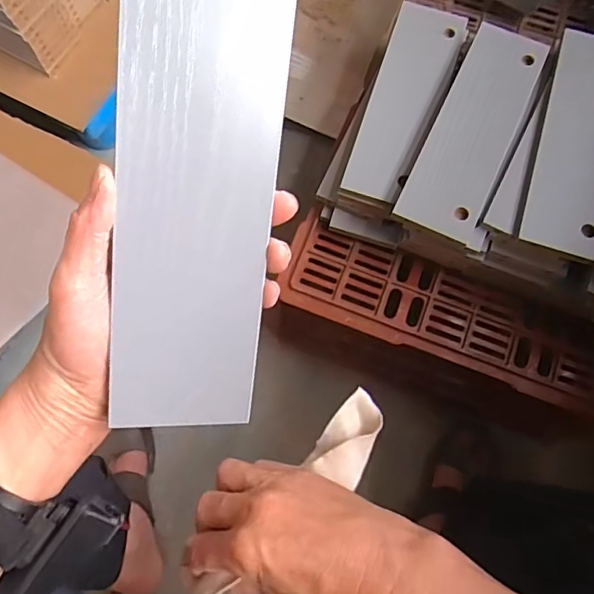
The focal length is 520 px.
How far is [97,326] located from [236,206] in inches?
3.83

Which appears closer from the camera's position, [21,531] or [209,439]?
[21,531]

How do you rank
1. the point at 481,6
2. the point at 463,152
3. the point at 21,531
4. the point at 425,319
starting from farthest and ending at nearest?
the point at 481,6 → the point at 425,319 → the point at 463,152 → the point at 21,531

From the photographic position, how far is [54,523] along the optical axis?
0.306 m

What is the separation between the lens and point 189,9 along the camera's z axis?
0.243 meters

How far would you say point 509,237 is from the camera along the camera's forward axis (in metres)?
0.516

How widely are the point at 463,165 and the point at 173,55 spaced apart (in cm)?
37.4

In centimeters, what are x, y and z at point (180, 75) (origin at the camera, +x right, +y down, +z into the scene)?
(-5.6, -10.6, 25.2)

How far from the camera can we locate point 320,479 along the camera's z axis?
1.141ft

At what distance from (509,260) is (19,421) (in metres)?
0.463

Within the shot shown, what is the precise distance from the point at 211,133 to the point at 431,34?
452 mm

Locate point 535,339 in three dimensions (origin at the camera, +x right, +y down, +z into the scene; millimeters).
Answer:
(267, 48, 585)

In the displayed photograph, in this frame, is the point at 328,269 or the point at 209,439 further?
the point at 209,439

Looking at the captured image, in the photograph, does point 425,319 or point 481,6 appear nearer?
point 425,319

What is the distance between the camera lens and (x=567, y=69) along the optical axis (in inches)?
22.71

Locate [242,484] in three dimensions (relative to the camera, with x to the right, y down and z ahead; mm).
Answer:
(-36, 124, 347)

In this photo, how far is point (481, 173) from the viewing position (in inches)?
21.24

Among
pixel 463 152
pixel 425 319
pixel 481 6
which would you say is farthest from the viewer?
pixel 481 6

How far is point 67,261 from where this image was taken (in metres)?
0.264

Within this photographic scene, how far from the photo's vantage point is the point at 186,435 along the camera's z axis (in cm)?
78.5

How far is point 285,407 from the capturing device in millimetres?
795

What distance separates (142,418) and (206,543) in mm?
96

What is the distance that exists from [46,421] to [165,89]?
0.190 m
